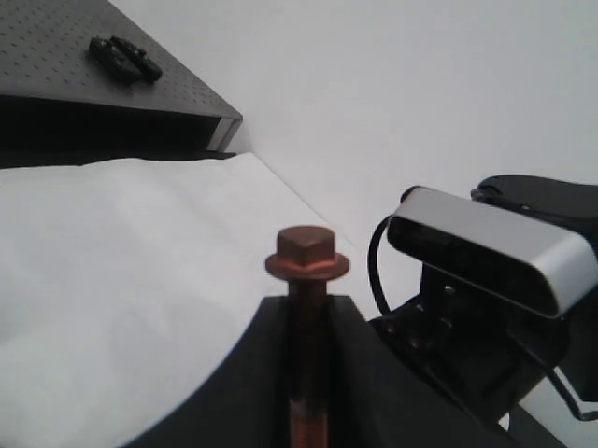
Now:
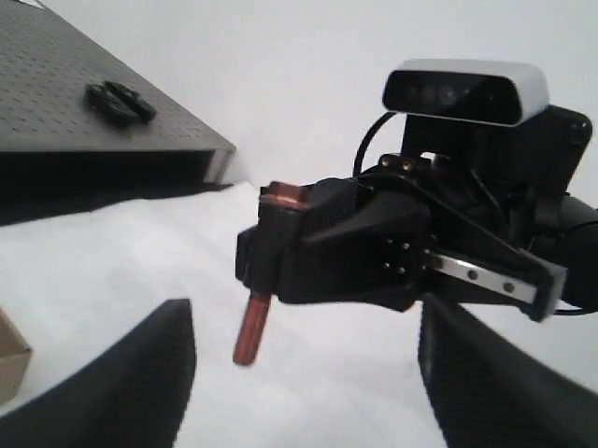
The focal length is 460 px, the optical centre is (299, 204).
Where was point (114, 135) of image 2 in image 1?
[115, 91]
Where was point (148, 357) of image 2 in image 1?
on the gripper
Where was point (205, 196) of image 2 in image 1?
[206, 163]
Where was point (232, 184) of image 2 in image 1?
[235, 154]
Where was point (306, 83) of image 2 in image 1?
[319, 53]
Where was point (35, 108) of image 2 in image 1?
[32, 55]
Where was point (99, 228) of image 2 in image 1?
[90, 184]
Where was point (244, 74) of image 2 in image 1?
[256, 40]
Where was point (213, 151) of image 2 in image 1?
[218, 118]
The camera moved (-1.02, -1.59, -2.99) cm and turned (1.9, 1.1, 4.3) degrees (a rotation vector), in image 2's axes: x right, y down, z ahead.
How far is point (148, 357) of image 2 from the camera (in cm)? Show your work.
Same point in image 1: it moves with the camera, so can't triangulate
Estimated depth ≈ 8.8 cm
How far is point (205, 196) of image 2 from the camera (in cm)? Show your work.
Same point in image 1: (206, 163)
Lens distortion: small
Corrected for the turn = (206, 163) rotated by (-1.9, -1.1, -4.3) degrees = (195, 186)
Disparity in x = 195 − 205 = -10 px
Pixels from centre = 195 − 299 = -104 px
Depth = (focal length × move right − pixels from centre × move ahead) ÷ disparity = (460 × (-1.02) − (-104) × (-2.99)) ÷ (-10) = (-469.2 − 310.96) ÷ (-10) = -780.16 ÷ (-10) = 78.0 cm
